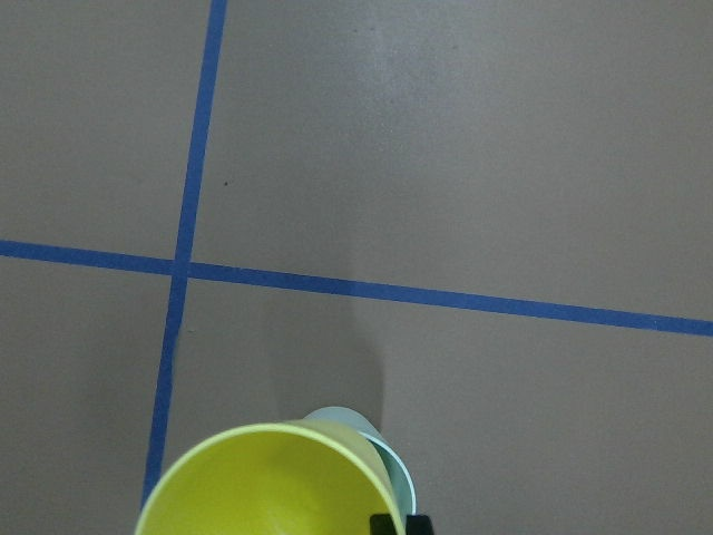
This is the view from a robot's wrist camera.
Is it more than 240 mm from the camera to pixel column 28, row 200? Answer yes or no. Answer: Yes.
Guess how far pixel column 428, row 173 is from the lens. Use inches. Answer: 13.1 in.
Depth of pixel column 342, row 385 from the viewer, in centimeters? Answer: 32.9 cm.
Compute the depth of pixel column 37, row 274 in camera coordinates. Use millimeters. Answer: 321 mm.
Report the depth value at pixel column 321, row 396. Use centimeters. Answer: 32.8 cm.
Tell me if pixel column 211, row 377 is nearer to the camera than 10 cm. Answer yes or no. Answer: No.
